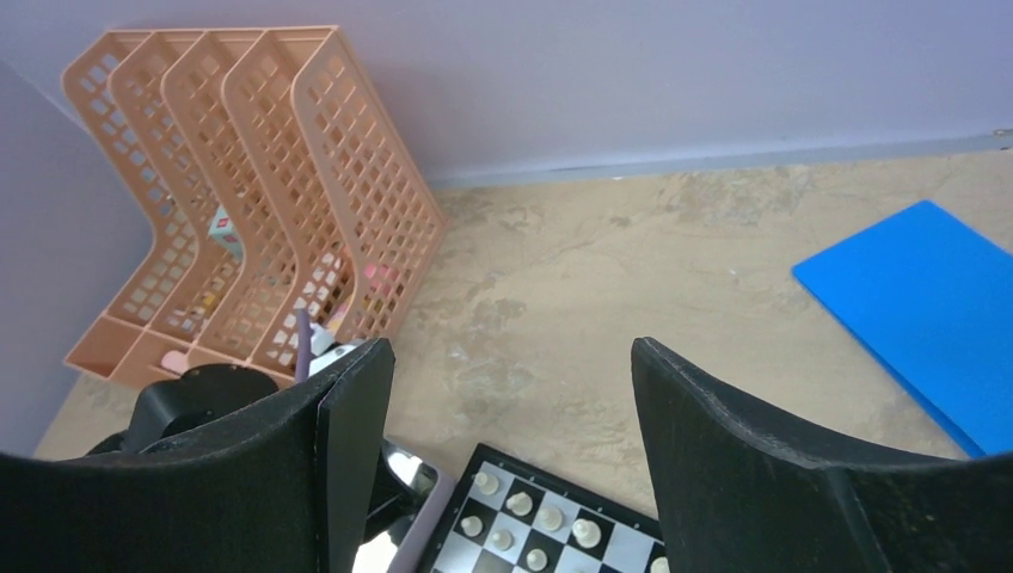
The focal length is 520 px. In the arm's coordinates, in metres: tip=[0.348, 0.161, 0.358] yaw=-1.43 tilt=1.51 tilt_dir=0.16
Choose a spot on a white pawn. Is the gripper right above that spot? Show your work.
White pawn: at (585, 528)
Going straight down, the gripper lands at: (620, 543)
Offset right in the image ≈ -0.022 m
Offset up in the image ≈ 0.006 m
Image right, in the arm's axes = (cos(yaw), sin(yaw)) = (cos(-1.43), sin(-1.43)) = (0.140, -0.990)
Image up, in the arm's axes = (-sin(yaw), cos(yaw)) = (0.990, 0.140)
Move = offset right × image right + offset up × image up = -0.022 × (0.140, -0.990) + 0.006 × (0.990, 0.140) = (0.003, 0.023) m
New position = tip + move = (0.348, 0.161) + (0.003, 0.023) = (0.351, 0.184) m
Distance to move = √(0.003² + 0.023²) = 0.023 m
Lined up (within 0.02 m)? 0.023 ≥ 0.02, so no
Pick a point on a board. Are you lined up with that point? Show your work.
Board: at (459, 552)
Going straight down, the gripper lands at: (620, 543)
Offset right in the image ≈ -0.136 m
Offset up in the image ≈ -0.002 m
Image right, in the arm's axes = (cos(yaw), sin(yaw)) = (cos(-1.43), sin(-1.43)) = (0.140, -0.990)
Image up, in the arm's axes = (-sin(yaw), cos(yaw)) = (0.990, 0.140)
Move = offset right × image right + offset up × image up = -0.136 × (0.140, -0.990) + (-0.002) × (0.990, 0.140) = (-0.021, 0.134) m
New position = tip + move = (0.348, 0.161) + (-0.021, 0.134) = (0.327, 0.295) m
Distance to move = √((-0.021)² + 0.134²) = 0.136 m
Lined up (within 0.02 m)? 0.136 ≥ 0.02, so no
